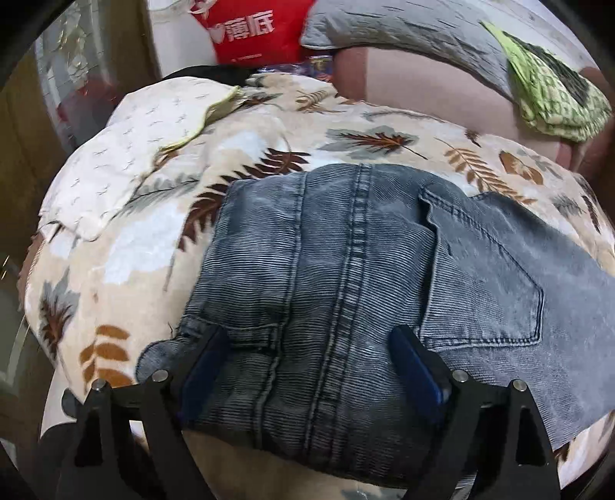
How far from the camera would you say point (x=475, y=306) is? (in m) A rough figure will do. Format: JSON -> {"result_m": 0.10}
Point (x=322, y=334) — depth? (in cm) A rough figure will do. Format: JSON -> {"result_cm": 10}
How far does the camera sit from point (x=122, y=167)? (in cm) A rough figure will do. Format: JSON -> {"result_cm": 24}
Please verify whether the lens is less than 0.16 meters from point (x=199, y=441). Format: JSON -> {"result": true}
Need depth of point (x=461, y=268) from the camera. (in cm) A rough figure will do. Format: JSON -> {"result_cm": 11}
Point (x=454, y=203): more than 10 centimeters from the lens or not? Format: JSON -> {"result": true}
